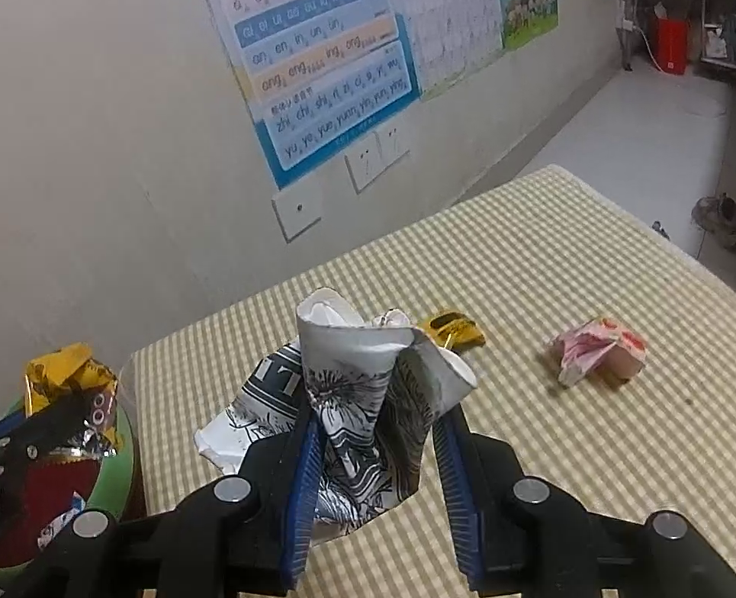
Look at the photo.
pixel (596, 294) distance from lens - 383mm
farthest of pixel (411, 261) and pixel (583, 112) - pixel (583, 112)
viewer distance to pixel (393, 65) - 856mm
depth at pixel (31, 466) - 141mm
